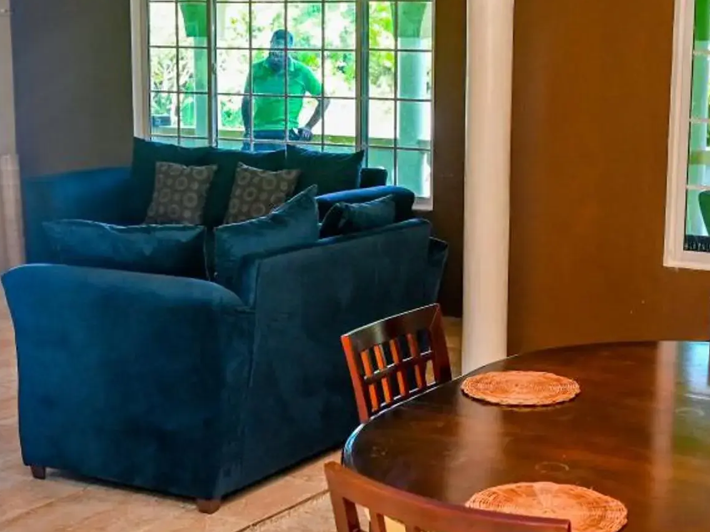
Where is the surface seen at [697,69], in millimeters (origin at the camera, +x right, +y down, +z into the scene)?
(1423, -817, 5407)

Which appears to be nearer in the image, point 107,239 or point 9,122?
point 107,239

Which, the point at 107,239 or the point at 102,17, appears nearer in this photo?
the point at 107,239

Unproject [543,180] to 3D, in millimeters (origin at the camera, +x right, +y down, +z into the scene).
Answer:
(828, -374, 5737)

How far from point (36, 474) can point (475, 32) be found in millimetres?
2479

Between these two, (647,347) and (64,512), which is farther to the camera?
(64,512)

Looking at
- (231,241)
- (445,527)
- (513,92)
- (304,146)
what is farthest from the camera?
(304,146)

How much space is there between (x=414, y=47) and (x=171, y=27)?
171cm

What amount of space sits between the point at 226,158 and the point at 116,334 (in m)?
3.19

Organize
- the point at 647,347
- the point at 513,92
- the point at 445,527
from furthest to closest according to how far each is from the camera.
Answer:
the point at 513,92 > the point at 647,347 > the point at 445,527

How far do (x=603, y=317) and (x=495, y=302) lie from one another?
19.3 inches

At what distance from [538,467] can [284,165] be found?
4911mm

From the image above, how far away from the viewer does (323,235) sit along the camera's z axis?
4930mm

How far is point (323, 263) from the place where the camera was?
181 inches

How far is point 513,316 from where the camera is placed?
5.88 meters

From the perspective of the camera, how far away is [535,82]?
5.70 m

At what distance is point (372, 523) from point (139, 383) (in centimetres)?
245

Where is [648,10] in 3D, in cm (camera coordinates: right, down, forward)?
(121, -105, 539)

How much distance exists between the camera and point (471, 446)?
2.62m

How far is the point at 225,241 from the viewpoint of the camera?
4.26 meters

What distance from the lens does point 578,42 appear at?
5.58 metres

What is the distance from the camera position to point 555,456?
2557 mm

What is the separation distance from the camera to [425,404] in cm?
293
